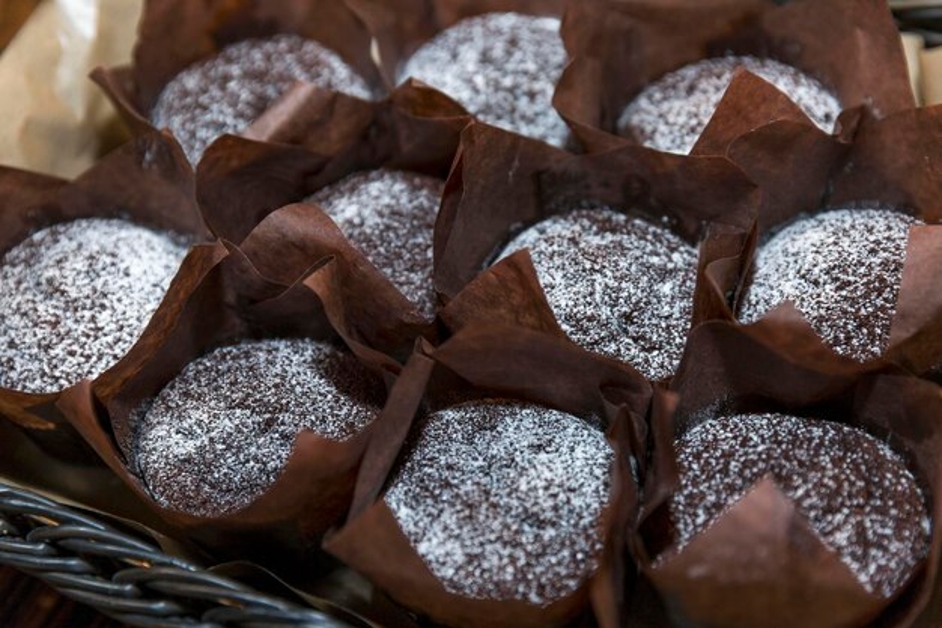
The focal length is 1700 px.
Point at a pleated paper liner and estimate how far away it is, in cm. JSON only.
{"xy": [226, 324], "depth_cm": 51.1}
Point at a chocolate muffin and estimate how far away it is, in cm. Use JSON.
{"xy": [814, 484], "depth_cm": 43.5}
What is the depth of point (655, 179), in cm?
51.6
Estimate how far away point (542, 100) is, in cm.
57.3
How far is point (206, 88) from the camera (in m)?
0.592
